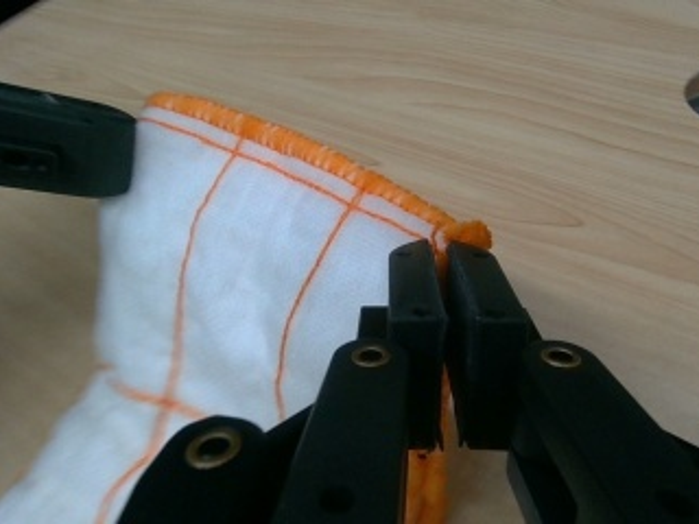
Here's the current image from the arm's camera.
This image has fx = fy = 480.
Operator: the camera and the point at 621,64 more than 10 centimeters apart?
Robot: Yep
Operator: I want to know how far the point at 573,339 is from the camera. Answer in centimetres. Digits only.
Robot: 16.0
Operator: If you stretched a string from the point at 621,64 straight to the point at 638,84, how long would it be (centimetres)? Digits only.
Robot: 1.9
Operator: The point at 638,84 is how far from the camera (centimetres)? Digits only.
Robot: 22.6
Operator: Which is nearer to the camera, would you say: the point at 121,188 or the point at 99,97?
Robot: point at 121,188
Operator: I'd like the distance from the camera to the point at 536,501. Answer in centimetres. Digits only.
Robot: 6.4
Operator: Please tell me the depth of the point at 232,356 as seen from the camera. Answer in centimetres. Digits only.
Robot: 13.7
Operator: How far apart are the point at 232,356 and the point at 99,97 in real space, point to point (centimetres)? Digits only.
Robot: 27.6
